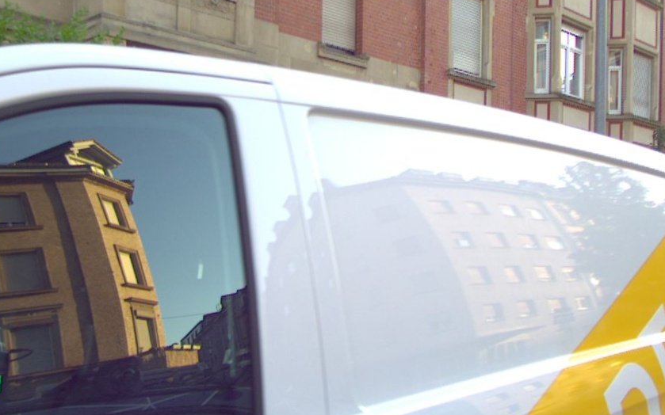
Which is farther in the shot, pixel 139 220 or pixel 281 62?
pixel 281 62

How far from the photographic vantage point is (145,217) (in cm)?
123

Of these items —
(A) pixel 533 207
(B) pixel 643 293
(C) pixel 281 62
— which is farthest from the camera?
(B) pixel 643 293

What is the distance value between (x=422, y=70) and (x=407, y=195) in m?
0.25

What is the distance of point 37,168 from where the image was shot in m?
1.14

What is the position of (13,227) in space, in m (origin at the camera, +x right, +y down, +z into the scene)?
(-0.45, 0.03, 1.06)

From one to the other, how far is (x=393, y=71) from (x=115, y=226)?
786 mm

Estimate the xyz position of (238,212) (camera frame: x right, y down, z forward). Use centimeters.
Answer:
(-16, 1, 137)

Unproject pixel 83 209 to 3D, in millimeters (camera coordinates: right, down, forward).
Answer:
(-376, 2, 1157)

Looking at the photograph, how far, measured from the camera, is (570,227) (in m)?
2.25

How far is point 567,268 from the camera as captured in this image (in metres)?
2.15

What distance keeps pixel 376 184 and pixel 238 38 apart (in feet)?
1.46

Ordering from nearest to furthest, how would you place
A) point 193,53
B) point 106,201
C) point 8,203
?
point 8,203 → point 106,201 → point 193,53

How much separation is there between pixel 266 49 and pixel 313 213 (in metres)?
0.31

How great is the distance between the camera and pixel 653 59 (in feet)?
85.0

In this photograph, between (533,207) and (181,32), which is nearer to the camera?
(181,32)

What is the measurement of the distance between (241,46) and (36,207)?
0.52m

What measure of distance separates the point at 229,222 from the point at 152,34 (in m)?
0.33

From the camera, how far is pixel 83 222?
1.13 meters

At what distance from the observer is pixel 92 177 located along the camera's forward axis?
1225 millimetres

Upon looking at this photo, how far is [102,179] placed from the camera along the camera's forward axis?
1.15 m

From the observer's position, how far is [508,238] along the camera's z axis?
1908 millimetres
